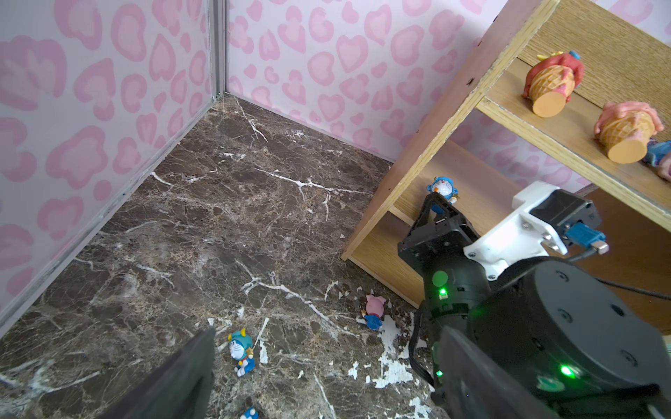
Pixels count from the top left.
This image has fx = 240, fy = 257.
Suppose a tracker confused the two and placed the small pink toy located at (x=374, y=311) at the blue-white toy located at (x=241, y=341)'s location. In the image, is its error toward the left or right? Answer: left
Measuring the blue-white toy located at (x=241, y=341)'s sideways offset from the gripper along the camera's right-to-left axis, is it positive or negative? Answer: positive
